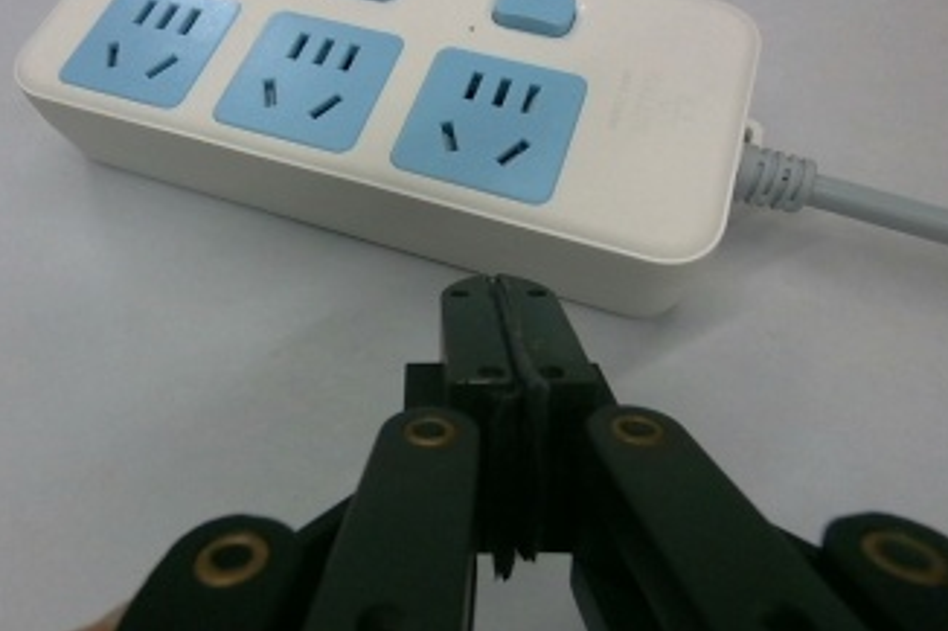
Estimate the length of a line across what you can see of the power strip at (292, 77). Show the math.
True size: about 16.5 cm
Opposite edges: (44, 25), (733, 171)
Size in pixels = sqrt((733 - 44)^2 + (171 - 25)^2) = 704 px
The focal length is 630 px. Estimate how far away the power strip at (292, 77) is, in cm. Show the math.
Depth = focal length * true size / size in pixels = 630 * 16.5 / 704 = 14.8 cm
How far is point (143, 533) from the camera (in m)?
0.132
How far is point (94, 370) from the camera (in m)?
0.148
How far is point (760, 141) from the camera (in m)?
0.159
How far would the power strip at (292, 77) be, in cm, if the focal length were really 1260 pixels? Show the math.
Depth = focal length * true size / size in pixels = 1260 * 16.5 / 704 = 29.5 cm
